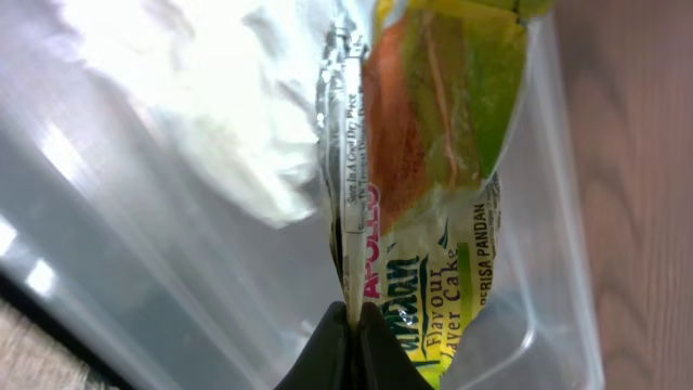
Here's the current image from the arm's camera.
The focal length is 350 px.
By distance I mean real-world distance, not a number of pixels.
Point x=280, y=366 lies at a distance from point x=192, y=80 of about 18 cm.
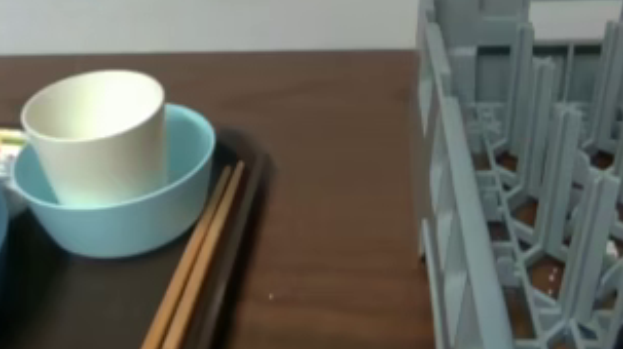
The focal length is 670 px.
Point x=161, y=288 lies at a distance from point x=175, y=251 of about 3 cm.
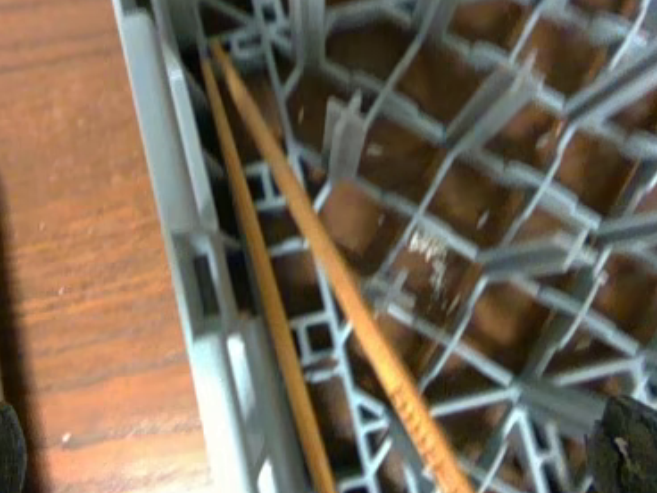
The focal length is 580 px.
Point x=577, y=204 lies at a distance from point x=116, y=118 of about 21 cm.
